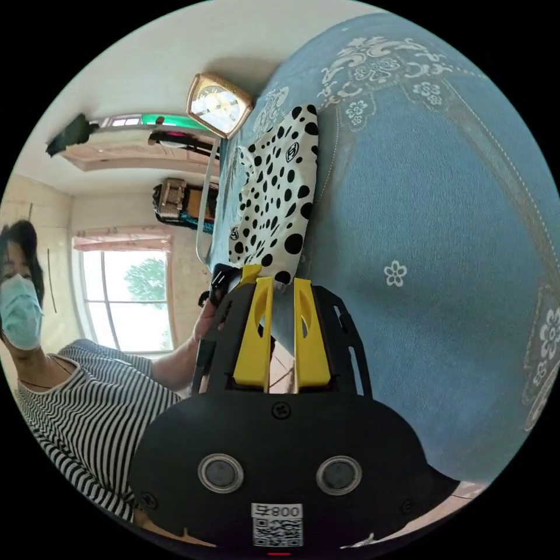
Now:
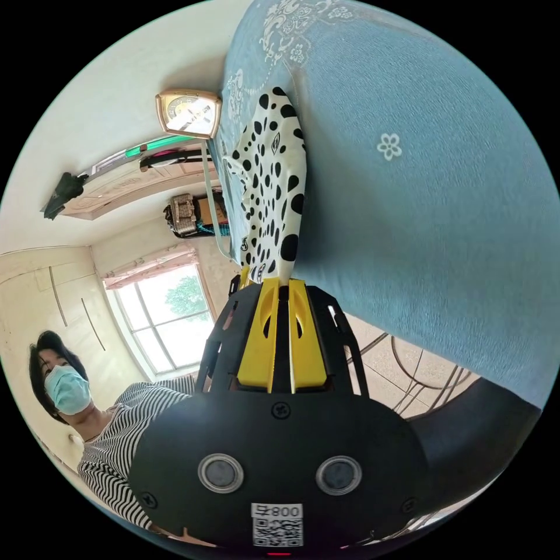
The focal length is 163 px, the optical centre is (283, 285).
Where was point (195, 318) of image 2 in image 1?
[150, 305]
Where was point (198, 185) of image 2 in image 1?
[195, 175]
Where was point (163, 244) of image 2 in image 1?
[141, 221]
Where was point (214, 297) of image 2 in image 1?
[175, 290]
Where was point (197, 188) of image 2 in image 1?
[194, 177]
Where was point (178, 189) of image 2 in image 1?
[175, 172]
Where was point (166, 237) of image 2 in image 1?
[147, 216]
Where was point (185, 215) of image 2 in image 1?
[173, 201]
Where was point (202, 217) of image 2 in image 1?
[188, 209]
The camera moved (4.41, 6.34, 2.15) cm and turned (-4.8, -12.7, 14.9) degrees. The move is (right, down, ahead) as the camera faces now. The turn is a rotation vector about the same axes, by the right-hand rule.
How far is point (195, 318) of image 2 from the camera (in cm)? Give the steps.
Same point in image 1: (150, 305)
Lens distortion: too large to triangulate
Estimated depth ≈ 346.1 cm
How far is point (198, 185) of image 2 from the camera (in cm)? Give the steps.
Same point in image 1: (195, 175)
Lens distortion: too large to triangulate
Estimated depth ≈ 185.8 cm
